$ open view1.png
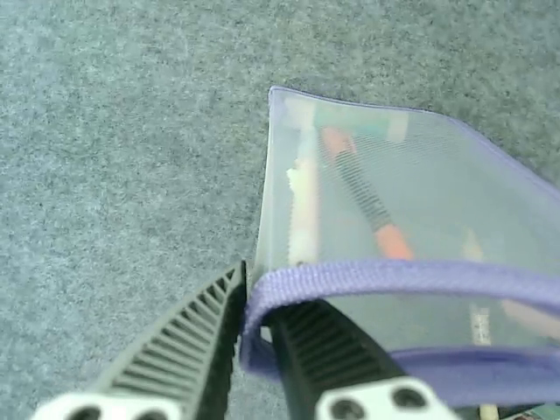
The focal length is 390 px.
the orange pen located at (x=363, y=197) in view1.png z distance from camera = 10.3 in.
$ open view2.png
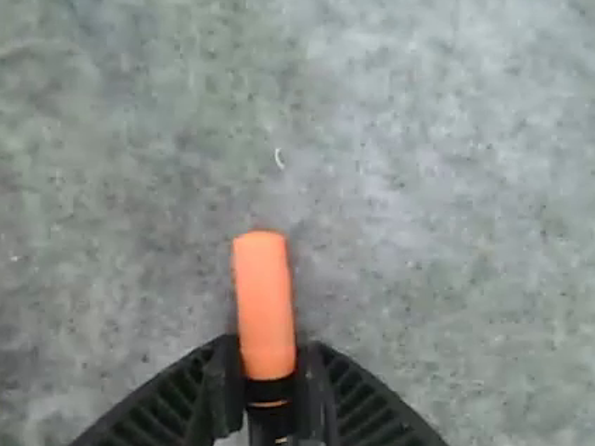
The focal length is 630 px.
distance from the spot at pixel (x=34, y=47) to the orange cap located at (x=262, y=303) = 2.5 in.
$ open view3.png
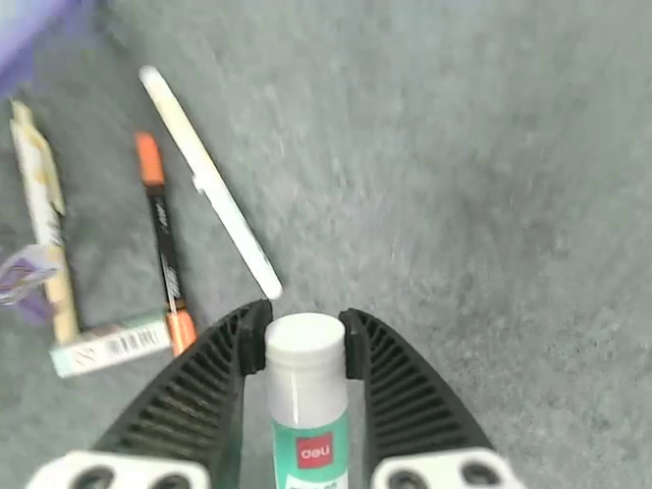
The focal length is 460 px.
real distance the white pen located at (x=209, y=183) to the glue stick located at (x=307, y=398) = 7.1 in.
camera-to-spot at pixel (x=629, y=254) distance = 12.4 in.
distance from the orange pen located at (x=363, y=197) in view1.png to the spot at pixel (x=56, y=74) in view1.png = 9.3 in.
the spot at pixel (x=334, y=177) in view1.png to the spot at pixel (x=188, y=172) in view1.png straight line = 4.1 in.
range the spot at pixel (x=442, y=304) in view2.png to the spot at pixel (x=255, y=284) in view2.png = 1.4 in.
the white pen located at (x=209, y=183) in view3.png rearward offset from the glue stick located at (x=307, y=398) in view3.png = 5.9 in.
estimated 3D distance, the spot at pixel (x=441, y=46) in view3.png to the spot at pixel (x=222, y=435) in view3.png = 10.8 in.
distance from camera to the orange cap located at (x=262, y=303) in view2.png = 4.4 in.
